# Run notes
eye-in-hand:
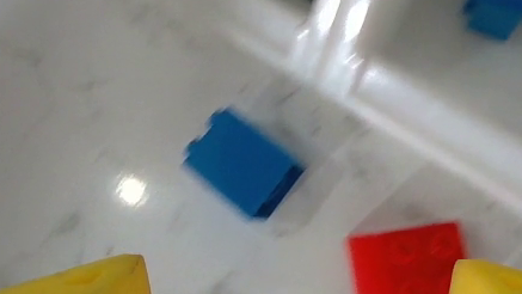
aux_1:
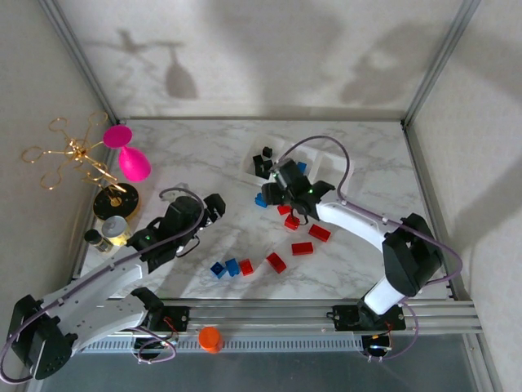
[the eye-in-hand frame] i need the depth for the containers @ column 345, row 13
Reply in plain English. The depth is 17.2 cm.
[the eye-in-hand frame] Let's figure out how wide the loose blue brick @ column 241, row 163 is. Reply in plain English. Close to 3.0 cm.
